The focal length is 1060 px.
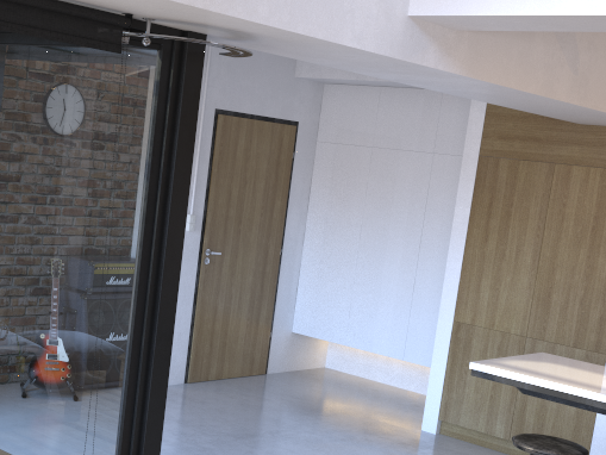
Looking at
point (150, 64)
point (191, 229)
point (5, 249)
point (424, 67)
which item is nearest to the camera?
point (5, 249)

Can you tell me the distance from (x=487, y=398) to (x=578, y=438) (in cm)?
68

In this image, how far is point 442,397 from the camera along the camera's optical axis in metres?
7.58

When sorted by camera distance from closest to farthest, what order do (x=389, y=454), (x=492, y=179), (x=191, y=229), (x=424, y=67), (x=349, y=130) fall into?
(x=424, y=67) → (x=389, y=454) → (x=492, y=179) → (x=191, y=229) → (x=349, y=130)

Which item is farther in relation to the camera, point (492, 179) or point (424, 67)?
point (492, 179)

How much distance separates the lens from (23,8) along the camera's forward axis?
3407 mm

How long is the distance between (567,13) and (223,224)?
4684mm

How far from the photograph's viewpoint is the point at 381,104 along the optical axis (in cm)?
864

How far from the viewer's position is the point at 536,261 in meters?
7.18

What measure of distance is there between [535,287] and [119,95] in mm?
4007

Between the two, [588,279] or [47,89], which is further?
[588,279]

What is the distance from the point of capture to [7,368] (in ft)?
12.6

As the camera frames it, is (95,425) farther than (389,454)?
No

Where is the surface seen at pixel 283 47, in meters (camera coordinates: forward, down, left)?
(4.28, -0.71, 0.08)

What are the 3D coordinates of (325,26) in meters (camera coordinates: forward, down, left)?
(3.88, -0.71, -0.08)

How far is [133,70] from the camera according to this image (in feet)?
13.1

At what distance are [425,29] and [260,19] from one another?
101cm

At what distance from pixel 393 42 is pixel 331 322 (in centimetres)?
488

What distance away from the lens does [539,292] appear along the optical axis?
716 cm

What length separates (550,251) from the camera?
713 centimetres

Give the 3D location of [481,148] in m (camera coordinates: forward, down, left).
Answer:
(7.46, -0.53, -1.22)

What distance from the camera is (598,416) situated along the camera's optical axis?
6.88m

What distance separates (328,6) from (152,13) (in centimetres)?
64
